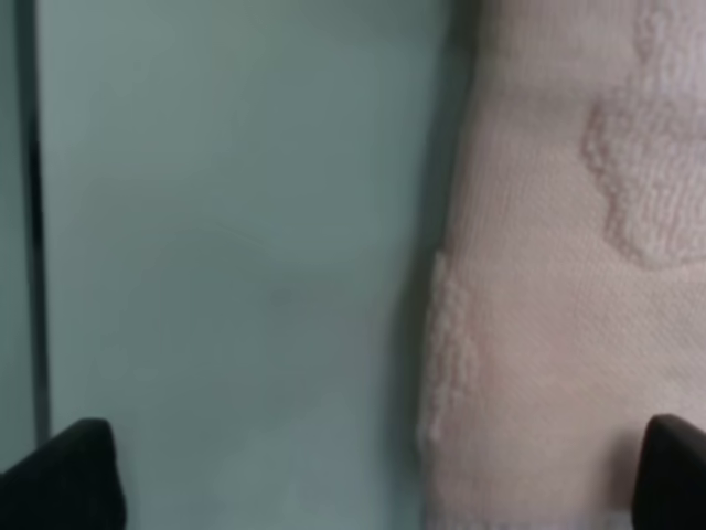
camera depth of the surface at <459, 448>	12.4 cm
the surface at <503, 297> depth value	11.5 cm
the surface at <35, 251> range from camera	12.3 cm
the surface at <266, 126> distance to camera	11.6 cm
